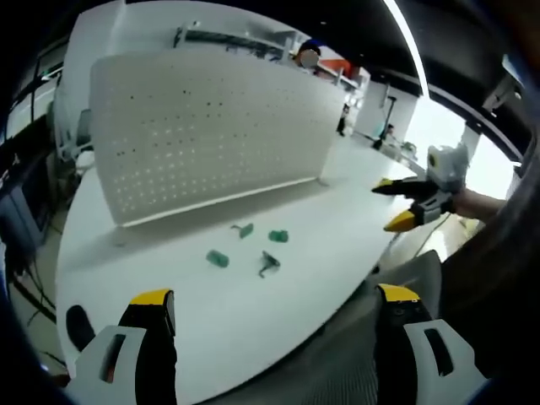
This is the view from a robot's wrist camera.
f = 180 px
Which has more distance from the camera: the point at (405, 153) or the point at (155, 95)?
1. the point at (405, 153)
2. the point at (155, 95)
1
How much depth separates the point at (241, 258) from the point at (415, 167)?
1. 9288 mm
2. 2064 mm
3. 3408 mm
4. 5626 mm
2
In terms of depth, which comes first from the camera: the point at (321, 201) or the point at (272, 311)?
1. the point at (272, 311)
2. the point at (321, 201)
1
